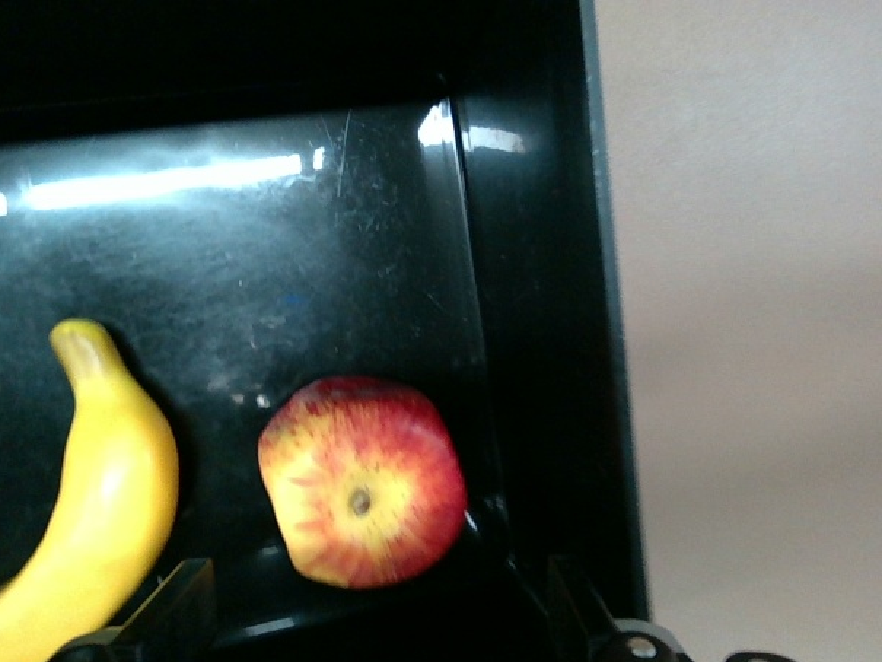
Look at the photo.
In which vertical direction, as seen in the image, should the gripper move to get farther from the banana at <104, 502>?
Answer:
down
With the apple at <362, 502> as reference, answer right or left: where is the banana at <104, 502> in the image?
Answer:
left
Considering only down and up in the image, which one brings the gripper closer to the apple at <362, 502>?
Answer:
up
